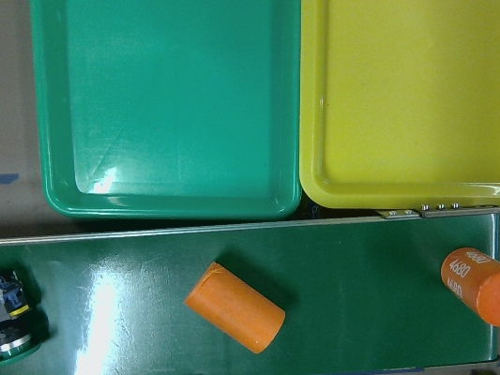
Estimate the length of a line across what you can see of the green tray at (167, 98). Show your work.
Actual span ~ 24.9 cm
Edges: (37, 109), (297, 109)
Apparent span = 297 - 37 = 260 px
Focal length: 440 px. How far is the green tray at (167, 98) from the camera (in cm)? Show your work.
Depth = focal length * actual span / apparent span = 440 * 24.9 / 260 = 42.1 cm
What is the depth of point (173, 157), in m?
0.45
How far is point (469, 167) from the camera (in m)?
0.47
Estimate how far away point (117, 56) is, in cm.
42.7
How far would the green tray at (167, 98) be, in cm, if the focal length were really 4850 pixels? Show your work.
Depth = focal length * actual span / apparent span = 4850 * 24.9 / 260 = 464.5 cm
